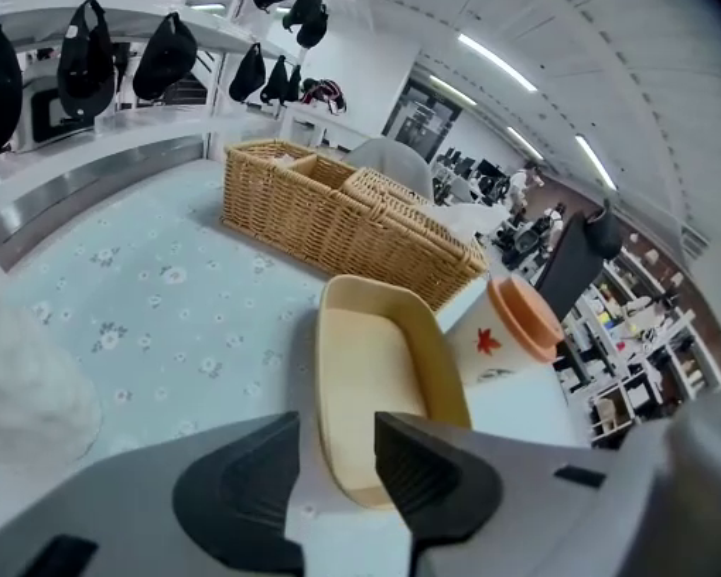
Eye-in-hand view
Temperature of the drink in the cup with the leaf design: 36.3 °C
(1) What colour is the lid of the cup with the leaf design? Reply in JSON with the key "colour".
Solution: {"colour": "orange"}
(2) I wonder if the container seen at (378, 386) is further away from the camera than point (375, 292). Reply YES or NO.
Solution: NO
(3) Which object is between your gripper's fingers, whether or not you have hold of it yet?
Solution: A pale yellow tray
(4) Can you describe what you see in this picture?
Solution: My two dark-tipped gripper fingers are around a pale yellow tray on a light blue floral tabletop, with a wicker basket and a lidded cup nearby and a busy workspace in the background.
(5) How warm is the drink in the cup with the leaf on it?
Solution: 36.3 °C
